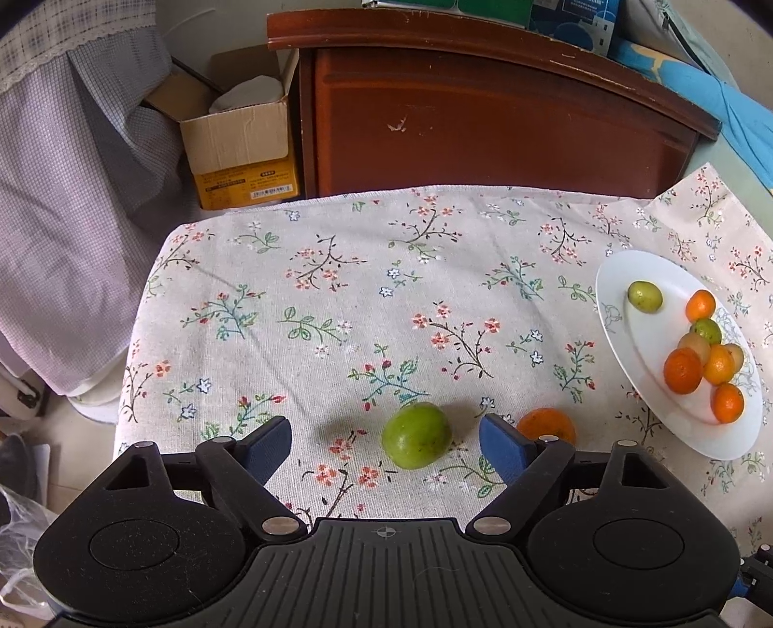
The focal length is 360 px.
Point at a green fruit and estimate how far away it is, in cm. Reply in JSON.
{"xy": [417, 435], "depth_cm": 15.1}
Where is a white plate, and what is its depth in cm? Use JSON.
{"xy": [642, 341], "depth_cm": 21.9}
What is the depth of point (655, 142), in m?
0.27
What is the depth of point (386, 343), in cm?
21.1
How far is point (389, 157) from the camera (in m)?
0.27
